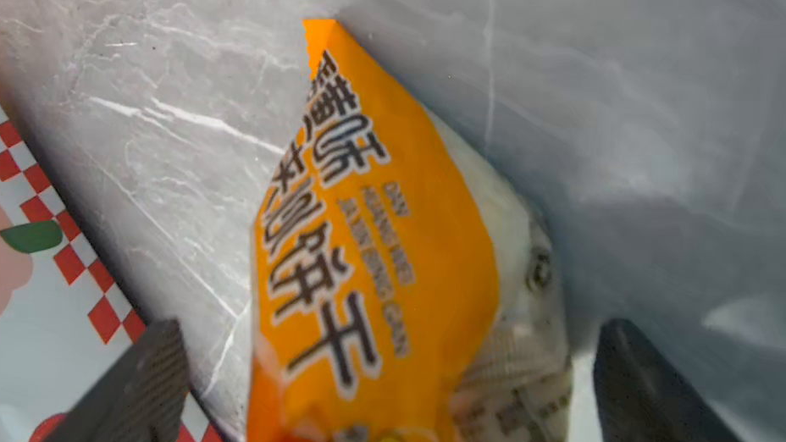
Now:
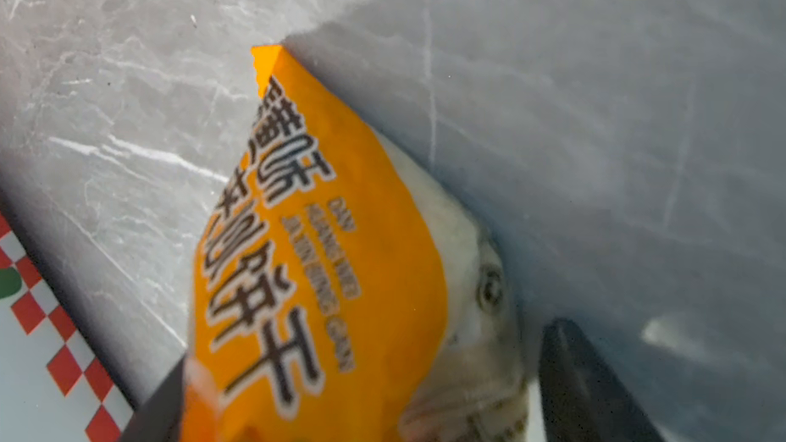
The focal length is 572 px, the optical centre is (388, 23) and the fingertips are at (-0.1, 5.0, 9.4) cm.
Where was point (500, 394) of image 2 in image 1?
[545, 369]
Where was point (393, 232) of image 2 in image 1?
[447, 218]
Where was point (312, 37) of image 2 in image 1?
[367, 12]
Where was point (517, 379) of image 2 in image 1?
[563, 356]
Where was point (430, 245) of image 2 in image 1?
[483, 231]
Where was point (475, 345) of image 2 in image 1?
[523, 324]
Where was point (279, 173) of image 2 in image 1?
[335, 153]
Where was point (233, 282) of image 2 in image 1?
[292, 259]
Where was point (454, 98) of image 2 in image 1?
[514, 79]
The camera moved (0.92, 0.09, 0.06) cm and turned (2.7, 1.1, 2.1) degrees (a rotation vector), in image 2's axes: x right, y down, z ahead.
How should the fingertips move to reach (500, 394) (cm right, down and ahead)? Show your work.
Match in image 1: (545, 369)
Lens distortion: small
Without the rotation = (545, 369) rotated by (-2.7, -1.1, -2.1) degrees = (551, 399)
Disparity in x = 551 - 500 = 51 px
Pixels from centre = 551 - 388 = 163 px
Depth = (focal length * move right - pixels from centre * move ahead) / disparity = (572 * 0.92 - 163 * 0.06) / 51 = (526.24 - 9.78) / 51 = 516.46 / 51 = 10.1 cm
Right of the camera: about 2.0 cm
Down from the camera: about 6.1 cm
From the fingertips = (right, down, depth) - fingertips = (2.0, 6.1, 10.1) - (-0.1, 5.0, 9.4) = (2.1, 1.1, 0.7) cm
Between the fingers? maybe
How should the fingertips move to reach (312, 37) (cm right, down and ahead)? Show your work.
Match in image 1: (367, 12)
Lens distortion: small
Without the rotation = (367, 12) rotated by (-2.7, -1.1, -2.1) degrees = (356, 40)
Disparity in x = 356 - 312 = 44 px
Pixels from centre = 356 - 388 = -32 px
Depth = (focal length * move right - pixels from centre * move ahead) / disparity = (572 * 0.92 - (-32) * 0.06) / 44 = (526.24 - (-1.92)) / 44 = 528.16 / 44 = 12.0 cm
Right of the camera = (x - centre x) * depth / focal length = (312 - 388) * 12.0 / 572 = -1.6 cm
Down from the camera = (y - centre y) * depth / focal length = (37 - 23) * 12.0 / 572 = 0.3 cm
From the fingertips = (right, down, depth) - fingertips = (-1.6, 0.3, 12.0) - (-0.1, 5.0, 9.4) = (-1.5, -4.7, 2.6) cm
Between the fingers? no
